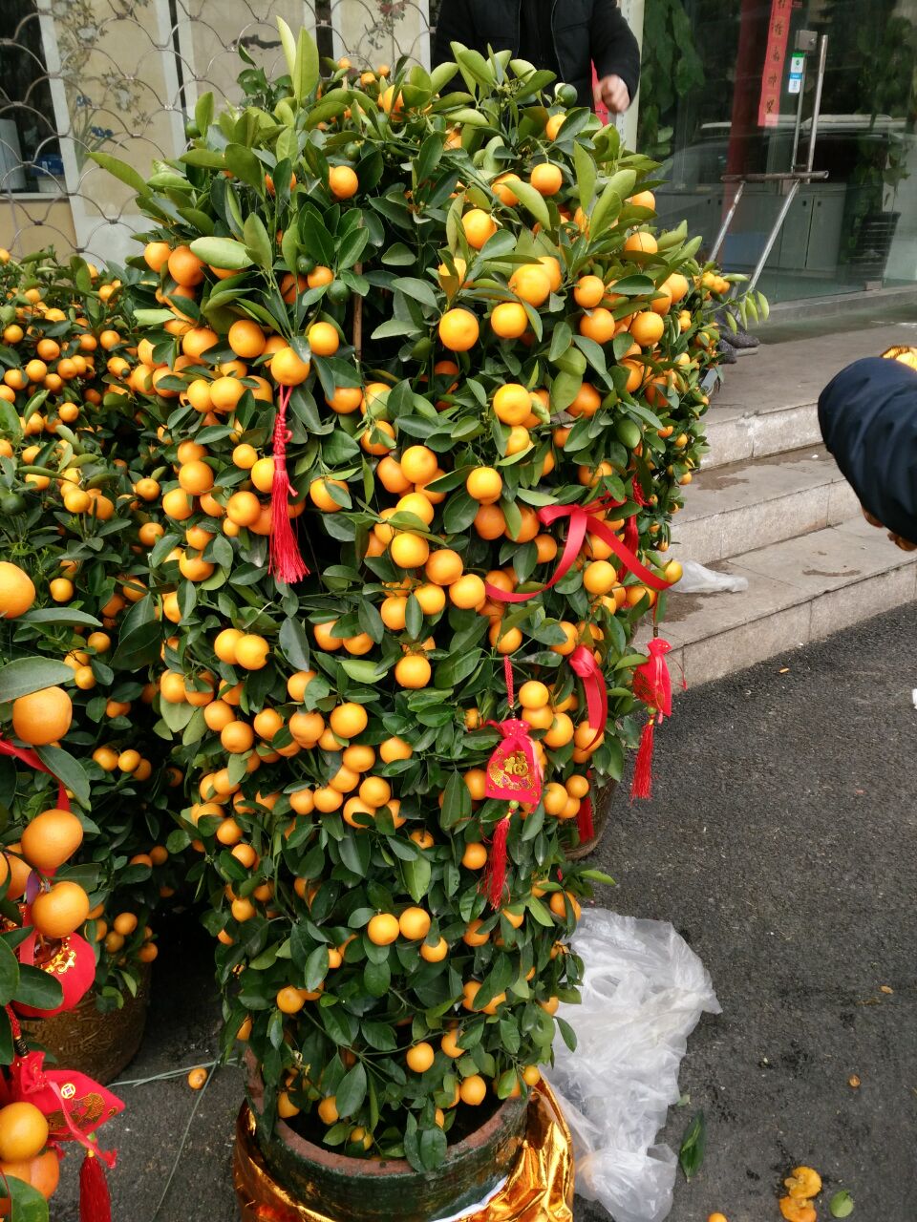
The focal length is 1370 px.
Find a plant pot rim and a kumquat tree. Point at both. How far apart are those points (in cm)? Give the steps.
Plant pot rim: at (366, 1164), depth ≈ 150.6 cm
Kumquat tree: at (404, 561), depth ≈ 127.0 cm
Difference across the image ≈ 65.6 cm
Depth difference = 150.6 - 127.0 = 23.6 cm
Total distance = sqrt(difference across the image^2 + depth difference^2) = sqrt(65.6^2 + 23.6^2) = 69.7 cm
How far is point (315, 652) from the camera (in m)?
1.354
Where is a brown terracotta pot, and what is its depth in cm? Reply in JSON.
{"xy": [95, 1034], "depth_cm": 185.7}
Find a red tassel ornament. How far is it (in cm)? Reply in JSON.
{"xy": [279, 504], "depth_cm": 127.0}
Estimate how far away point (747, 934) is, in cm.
227.2
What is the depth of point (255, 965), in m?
1.466
